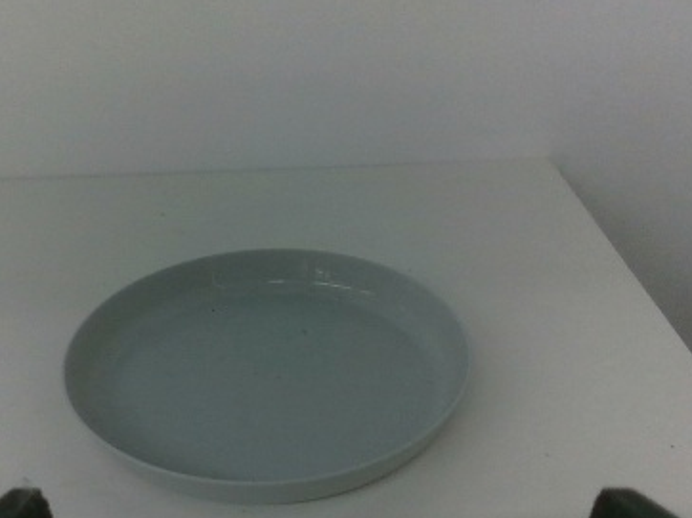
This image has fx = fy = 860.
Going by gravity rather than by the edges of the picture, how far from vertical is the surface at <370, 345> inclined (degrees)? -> roughly 89 degrees
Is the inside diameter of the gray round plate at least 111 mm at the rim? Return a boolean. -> true
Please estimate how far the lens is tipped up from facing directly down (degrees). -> roughly 61 degrees
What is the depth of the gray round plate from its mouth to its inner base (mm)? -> roughly 16 mm
